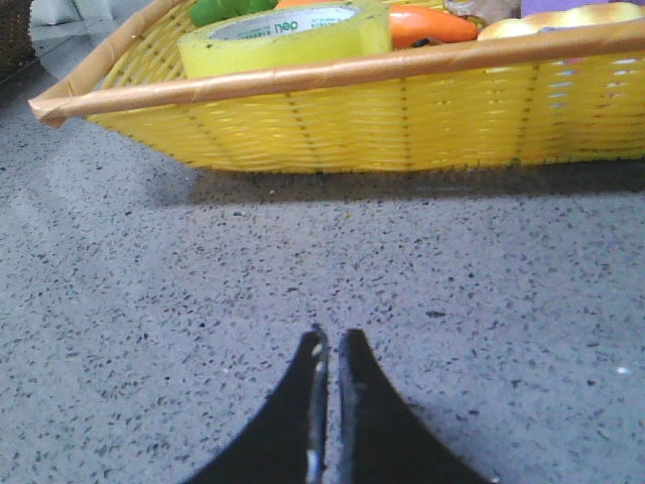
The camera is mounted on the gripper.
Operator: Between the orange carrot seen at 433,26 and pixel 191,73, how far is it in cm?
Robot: 17.2
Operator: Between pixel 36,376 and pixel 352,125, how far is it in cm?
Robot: 15.4
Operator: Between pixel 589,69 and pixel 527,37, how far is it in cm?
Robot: 2.4
